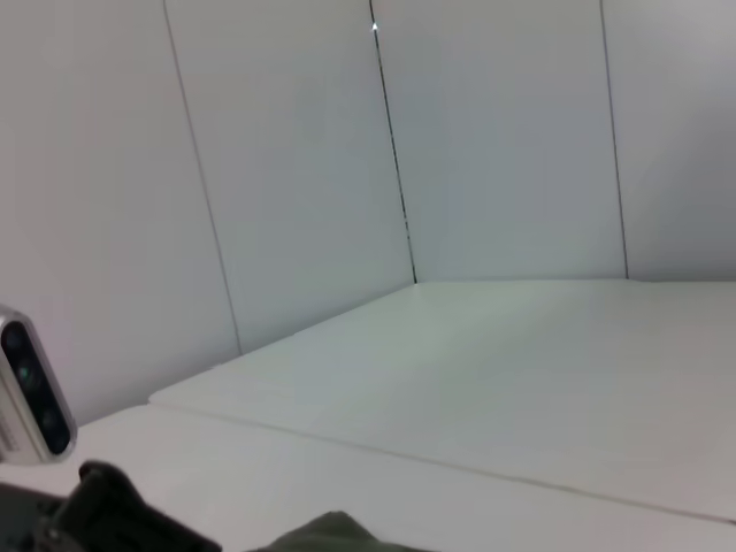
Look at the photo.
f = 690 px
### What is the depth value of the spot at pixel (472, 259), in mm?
Looks like 1225 millimeters.

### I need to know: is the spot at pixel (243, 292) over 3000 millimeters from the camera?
no

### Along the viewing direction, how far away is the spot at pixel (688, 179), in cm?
Roughly 95.5 centimeters from the viewpoint.

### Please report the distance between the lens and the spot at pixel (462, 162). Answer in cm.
I'd say 118.3 centimeters.

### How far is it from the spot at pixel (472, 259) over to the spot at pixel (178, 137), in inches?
Somewhere around 21.1 inches.

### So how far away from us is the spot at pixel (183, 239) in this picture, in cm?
The depth is 98.2 centimeters.

